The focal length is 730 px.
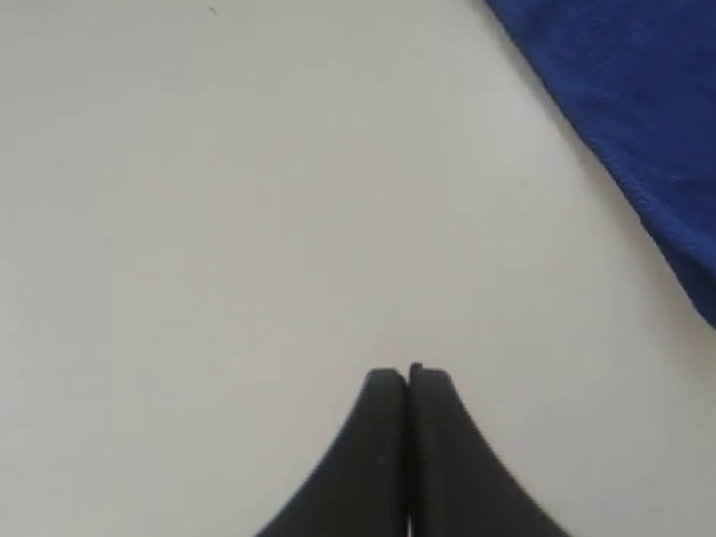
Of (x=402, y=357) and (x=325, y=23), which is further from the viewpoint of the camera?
(x=325, y=23)

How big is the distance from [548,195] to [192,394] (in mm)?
191

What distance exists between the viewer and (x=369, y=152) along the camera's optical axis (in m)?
0.371

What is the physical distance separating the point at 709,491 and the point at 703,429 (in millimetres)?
25

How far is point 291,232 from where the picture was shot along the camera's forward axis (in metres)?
0.350

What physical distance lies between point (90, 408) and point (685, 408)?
0.248 m

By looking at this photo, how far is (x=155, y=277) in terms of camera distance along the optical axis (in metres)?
0.340

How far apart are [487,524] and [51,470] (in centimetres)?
26.7

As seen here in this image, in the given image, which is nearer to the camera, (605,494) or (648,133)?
(605,494)

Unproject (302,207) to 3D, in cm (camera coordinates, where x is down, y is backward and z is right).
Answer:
(-3.0, -35.6, -2.7)

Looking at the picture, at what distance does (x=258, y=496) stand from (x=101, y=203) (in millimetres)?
159

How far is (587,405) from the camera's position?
31.1cm

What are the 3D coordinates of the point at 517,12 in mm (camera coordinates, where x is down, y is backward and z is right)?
(-140, -391, 87)

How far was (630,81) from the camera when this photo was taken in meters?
0.373

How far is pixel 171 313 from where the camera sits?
0.331 m

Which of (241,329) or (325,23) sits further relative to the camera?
(325,23)

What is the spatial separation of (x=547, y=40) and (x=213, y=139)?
0.183m

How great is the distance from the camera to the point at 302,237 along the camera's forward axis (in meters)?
0.349

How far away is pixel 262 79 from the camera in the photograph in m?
0.393

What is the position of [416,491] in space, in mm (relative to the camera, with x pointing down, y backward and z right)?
(27, -91, 7)

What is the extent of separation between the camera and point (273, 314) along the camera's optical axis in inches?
13.01
